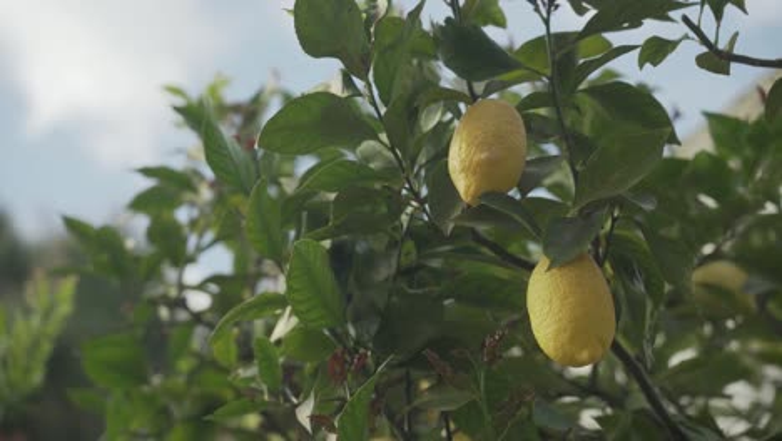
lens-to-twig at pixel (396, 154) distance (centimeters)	110.9
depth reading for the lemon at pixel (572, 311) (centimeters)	94.2
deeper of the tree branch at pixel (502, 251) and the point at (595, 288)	tree branch at pixel (502, 251)
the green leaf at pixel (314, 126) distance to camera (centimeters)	109.8
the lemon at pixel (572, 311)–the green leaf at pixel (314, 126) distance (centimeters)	27.6
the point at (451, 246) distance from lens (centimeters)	113.8
